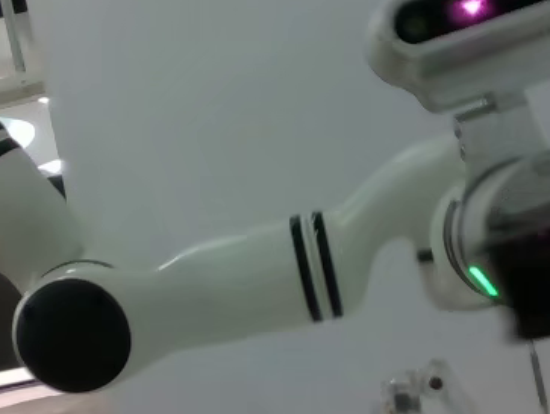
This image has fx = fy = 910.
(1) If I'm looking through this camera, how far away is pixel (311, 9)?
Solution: 821 millimeters.
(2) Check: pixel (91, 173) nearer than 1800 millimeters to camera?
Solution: yes
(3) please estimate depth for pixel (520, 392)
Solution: 791 millimeters or so.
